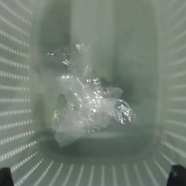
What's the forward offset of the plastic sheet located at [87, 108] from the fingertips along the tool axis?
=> Approx. 0.156 metres.
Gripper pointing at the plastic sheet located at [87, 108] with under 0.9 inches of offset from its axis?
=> no
